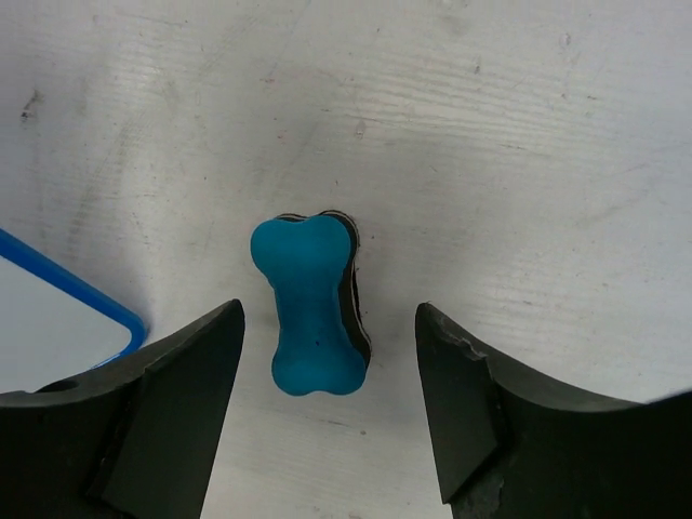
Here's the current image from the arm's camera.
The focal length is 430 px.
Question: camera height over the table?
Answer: 16.9 centimetres

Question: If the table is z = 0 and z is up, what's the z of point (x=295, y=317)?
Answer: 2.0 centimetres

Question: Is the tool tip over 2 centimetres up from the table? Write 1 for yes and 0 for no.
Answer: 1

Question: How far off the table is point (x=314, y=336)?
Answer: 2.0 centimetres

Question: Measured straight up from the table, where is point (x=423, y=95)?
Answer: 0.0 centimetres

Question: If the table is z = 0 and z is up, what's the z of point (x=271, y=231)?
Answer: 1.9 centimetres

